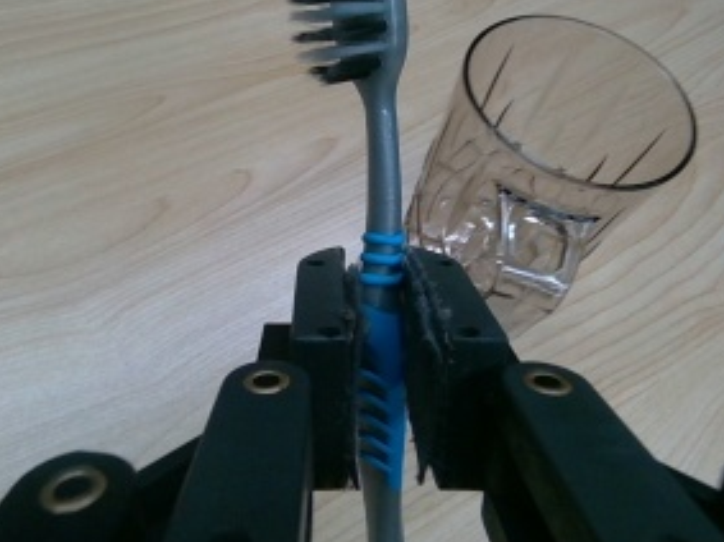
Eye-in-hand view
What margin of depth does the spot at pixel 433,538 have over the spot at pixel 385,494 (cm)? 10
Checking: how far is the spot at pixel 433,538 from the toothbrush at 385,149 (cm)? 16
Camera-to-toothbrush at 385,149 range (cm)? 10
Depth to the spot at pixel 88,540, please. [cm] 5
